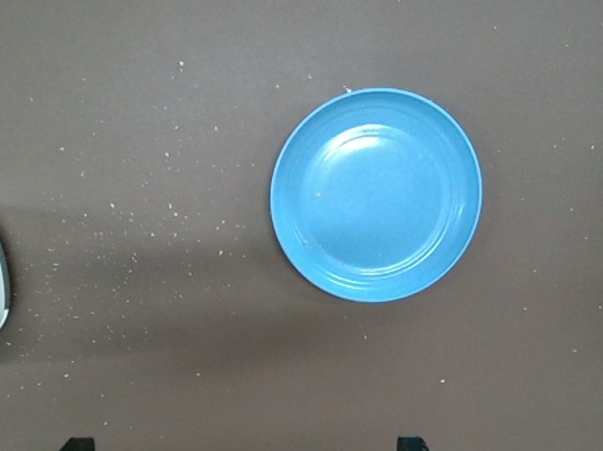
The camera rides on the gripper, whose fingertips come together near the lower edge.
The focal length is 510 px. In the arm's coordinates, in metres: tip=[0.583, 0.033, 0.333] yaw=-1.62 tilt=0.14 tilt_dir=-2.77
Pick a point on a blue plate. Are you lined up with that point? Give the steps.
Blue plate: at (376, 185)
Going straight down, the gripper lands at: (249, 245)
Offset right in the image ≈ 0.122 m
Offset up in the image ≈ 0.056 m
Image right, in the arm's axes = (cos(yaw), sin(yaw)) = (cos(-1.62), sin(-1.62)) = (-0.049, -0.999)
Image up, in the arm's axes = (-sin(yaw), cos(yaw)) = (0.999, -0.049)
Move = offset right * image right + offset up * image up = 0.122 * (-0.049, -0.999) + 0.056 * (0.999, -0.049) = (0.050, -0.125) m
Target = tip + move = (0.583, 0.033) + (0.050, -0.125) = (0.633, -0.092) m
Distance to move = sqrt(0.050^2 + (-0.125)^2) = 0.135 m
Lined up (within 0.02 m)? 0.135 >= 0.02, so no
